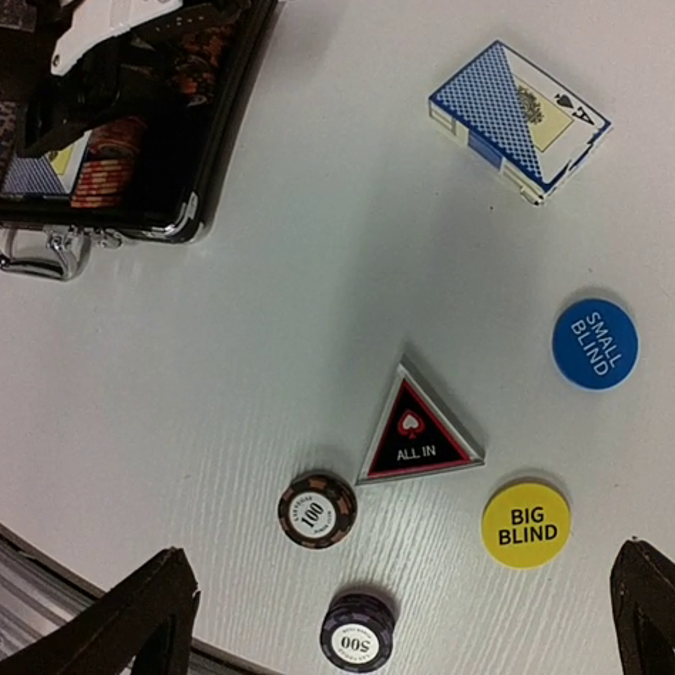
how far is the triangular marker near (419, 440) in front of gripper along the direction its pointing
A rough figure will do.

6 inches

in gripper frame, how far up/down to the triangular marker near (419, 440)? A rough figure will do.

3 inches down

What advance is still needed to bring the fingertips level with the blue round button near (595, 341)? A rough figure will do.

7 inches

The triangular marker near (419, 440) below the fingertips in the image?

no

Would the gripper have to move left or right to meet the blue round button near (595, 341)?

right

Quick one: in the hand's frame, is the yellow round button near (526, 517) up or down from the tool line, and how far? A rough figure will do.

4 inches down

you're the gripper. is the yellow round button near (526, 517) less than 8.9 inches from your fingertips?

yes

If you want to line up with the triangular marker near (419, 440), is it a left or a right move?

right

